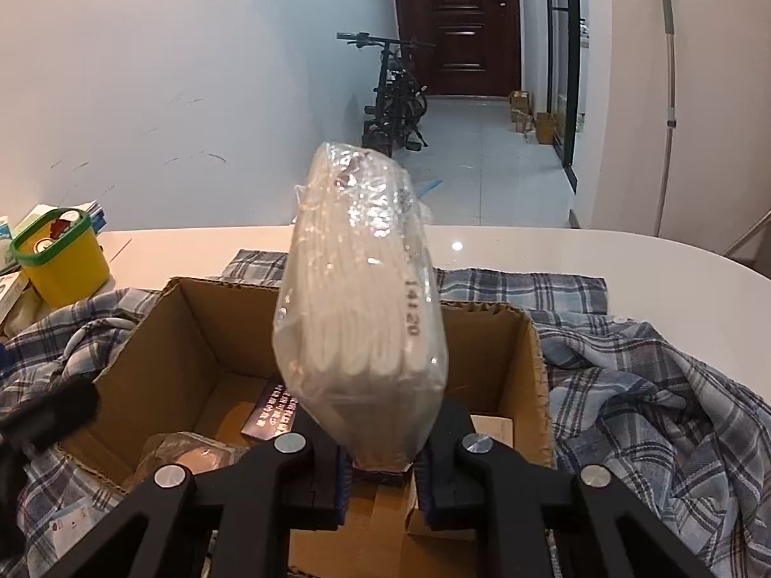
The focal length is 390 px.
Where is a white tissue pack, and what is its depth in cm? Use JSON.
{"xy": [361, 349], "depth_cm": 5.4}
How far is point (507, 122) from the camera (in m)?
2.955
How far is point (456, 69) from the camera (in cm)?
347.8
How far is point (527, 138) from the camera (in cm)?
264.9
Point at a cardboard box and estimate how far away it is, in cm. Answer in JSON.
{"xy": [198, 364], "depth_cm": 24.2}
